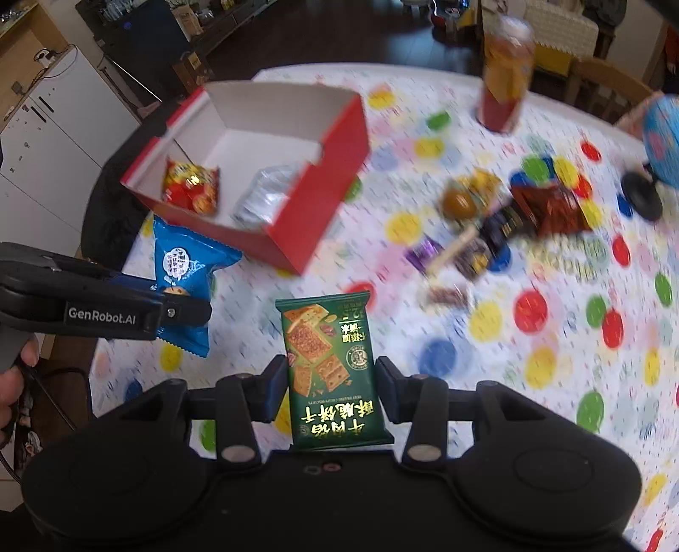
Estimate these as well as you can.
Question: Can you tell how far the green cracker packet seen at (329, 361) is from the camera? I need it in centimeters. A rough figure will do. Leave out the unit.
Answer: 15

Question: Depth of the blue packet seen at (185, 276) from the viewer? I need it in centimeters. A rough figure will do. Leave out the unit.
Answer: 19

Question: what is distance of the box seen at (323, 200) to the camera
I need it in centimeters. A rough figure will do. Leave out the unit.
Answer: 35

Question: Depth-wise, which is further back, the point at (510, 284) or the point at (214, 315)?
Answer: point at (214, 315)

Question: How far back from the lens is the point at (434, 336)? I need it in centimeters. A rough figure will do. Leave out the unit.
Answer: 32

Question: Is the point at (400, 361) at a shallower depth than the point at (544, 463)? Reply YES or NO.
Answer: NO.

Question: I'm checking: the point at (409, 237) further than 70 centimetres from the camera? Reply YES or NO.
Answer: NO.

